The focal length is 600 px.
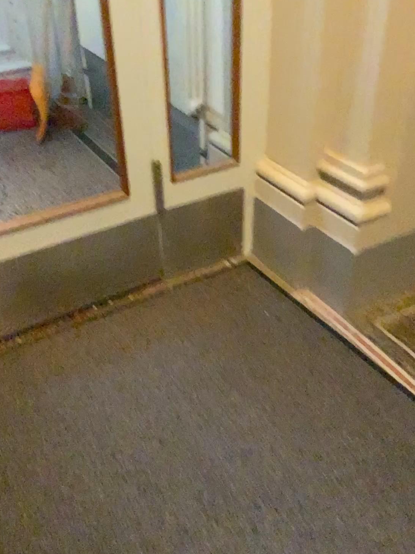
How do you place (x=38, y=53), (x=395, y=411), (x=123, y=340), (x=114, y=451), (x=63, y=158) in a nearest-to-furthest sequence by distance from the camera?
(x=114, y=451) < (x=395, y=411) < (x=123, y=340) < (x=63, y=158) < (x=38, y=53)

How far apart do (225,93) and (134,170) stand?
0.84 metres

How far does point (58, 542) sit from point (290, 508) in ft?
1.95

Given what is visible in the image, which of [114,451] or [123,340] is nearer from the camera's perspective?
[114,451]

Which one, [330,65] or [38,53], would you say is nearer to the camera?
[330,65]

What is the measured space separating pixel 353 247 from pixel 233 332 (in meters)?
0.51

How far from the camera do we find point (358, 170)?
2035mm

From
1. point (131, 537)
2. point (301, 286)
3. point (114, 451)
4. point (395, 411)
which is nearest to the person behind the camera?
point (131, 537)

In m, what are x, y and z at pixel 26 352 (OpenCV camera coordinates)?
(-0.63, 0.26, 2.08)

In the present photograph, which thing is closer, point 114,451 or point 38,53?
point 114,451

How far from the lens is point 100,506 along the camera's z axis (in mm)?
1575

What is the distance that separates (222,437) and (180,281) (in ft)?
2.52

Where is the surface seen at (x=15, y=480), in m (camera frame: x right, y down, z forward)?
(-0.53, 0.56, 1.64)

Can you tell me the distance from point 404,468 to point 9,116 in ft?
9.97

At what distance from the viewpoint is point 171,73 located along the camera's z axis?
270 centimetres

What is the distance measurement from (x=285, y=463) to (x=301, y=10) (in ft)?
4.47

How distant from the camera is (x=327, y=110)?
6.63ft

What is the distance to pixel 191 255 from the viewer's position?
2.44 meters

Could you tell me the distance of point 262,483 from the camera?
1.63m

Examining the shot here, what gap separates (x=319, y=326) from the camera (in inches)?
85.1

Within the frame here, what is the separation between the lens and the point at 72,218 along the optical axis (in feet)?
6.79

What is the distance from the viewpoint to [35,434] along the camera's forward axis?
1.77m

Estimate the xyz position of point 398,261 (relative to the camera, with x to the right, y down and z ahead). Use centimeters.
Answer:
(71, -6, 227)
